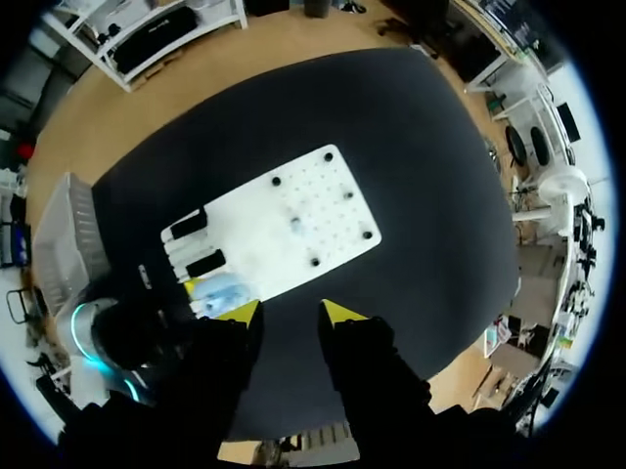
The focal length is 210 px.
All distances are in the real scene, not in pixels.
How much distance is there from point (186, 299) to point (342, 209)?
0.272 m

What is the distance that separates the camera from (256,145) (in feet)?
0.939

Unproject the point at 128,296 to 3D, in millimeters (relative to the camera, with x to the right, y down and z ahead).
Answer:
(-316, 127, 270)

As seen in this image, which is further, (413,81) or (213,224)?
(413,81)

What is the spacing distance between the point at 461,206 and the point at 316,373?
38.3 centimetres

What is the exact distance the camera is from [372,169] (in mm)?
288

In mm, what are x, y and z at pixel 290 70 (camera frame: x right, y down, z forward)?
(-17, -283, 293)

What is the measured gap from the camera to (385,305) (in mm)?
282

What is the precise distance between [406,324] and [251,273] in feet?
0.855

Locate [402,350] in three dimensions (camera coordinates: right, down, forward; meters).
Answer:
(0.178, 0.211, 0.280)

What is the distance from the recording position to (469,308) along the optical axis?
0.285 meters

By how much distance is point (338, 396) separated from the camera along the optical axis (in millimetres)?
274

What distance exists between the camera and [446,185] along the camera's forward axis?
0.955 ft

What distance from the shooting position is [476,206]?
0.959ft

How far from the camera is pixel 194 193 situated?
0.281 m

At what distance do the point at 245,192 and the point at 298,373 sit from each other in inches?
11.57

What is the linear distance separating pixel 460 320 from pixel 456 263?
125mm

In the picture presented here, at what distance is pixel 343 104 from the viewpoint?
29.2 cm

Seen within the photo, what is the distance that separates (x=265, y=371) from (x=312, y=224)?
24.9cm

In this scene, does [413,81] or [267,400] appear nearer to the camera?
[267,400]
